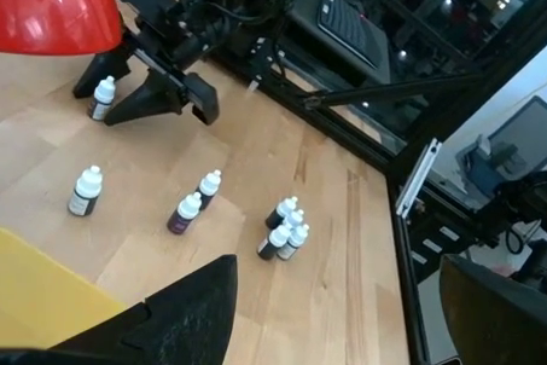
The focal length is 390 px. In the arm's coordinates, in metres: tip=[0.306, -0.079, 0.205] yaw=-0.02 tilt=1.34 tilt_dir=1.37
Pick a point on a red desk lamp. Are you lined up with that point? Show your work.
Red desk lamp: pixel (25, 18)
Spot straight below the gripper: below the picture
Offset right in the picture ≈ -0.129 m
Offset up in the picture ≈ 0.110 m
Picture right, in the arm's axes = (cos(yaw), sin(yaw)) = (cos(-0.02), sin(-0.02)) = (1.000, -0.020)
Picture up, in the arm's axes = (-sin(yaw), cos(yaw)) = (0.020, 1.000)
Move = offset right × picture right + offset up × picture up = -0.129 × (1.000, -0.020) + 0.110 × (0.020, 1.000) = (-0.127, 0.113) m
Target = tip + move = (0.306, -0.079) + (-0.127, 0.113) = (0.179, 0.034) m
Distance to move = √((-0.127)² + 0.113²) = 0.170 m
Lined up (within 0.02 m)? 0.170 ≥ 0.02, so no
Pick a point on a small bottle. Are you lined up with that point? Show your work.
Small bottle: pixel (186, 212)
Spot straight below the gripper: below the picture
Offset right in the picture ≈ -0.006 m
Offset up in the picture ≈ 0.200 m
Picture right, in the arm's axes = (cos(yaw), sin(yaw)) = (cos(-0.02), sin(-0.02)) = (1.000, -0.020)
Picture up, in the arm's axes = (-sin(yaw), cos(yaw)) = (0.020, 1.000)
Move = offset right × picture right + offset up × picture up = -0.006 × (1.000, -0.020) + 0.200 × (0.020, 1.000) = (-0.002, 0.200) m
Target = tip + move = (0.306, -0.079) + (-0.002, 0.200) = (0.304, 0.121) m
Distance to move = √((-0.002)² + 0.200²) = 0.200 m
Lined up (within 0.02 m)? 0.200 ≥ 0.02, so no
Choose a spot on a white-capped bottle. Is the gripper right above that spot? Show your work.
White-capped bottle: pixel (300, 235)
Spot straight below the gripper: below the picture
Offset right in the picture ≈ 0.109 m
Offset up in the picture ≈ 0.231 m
Picture right, in the arm's axes = (cos(yaw), sin(yaw)) = (cos(-0.02), sin(-0.02)) = (1.000, -0.020)
Picture up, in the arm's axes = (-sin(yaw), cos(yaw)) = (0.020, 1.000)
Move = offset right × picture right + offset up × picture up = 0.109 × (1.000, -0.020) + 0.231 × (0.020, 1.000) = (0.114, 0.229) m
Target = tip + move = (0.306, -0.079) + (0.114, 0.229) = (0.420, 0.150) m
Distance to move = √(0.114² + 0.229²) = 0.256 m
Lined up (within 0.02 m)? 0.256 ≥ 0.02, so no
